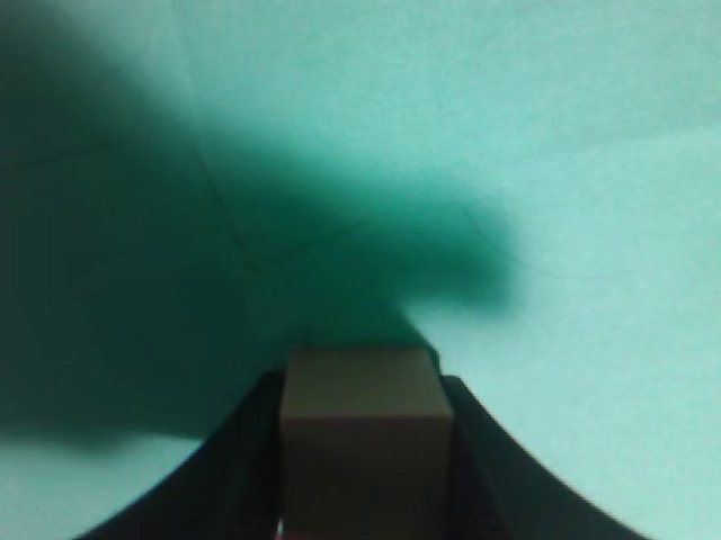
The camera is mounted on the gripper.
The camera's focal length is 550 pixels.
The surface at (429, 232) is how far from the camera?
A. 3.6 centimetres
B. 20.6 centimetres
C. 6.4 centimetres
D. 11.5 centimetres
D
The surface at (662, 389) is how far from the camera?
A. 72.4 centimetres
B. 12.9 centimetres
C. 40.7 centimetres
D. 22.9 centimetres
B
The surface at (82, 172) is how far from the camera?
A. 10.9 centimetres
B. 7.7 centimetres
A
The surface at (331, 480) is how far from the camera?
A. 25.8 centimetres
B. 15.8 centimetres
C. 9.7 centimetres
C
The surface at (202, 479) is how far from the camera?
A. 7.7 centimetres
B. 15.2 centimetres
A
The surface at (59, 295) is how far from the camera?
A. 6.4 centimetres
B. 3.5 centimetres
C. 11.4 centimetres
C
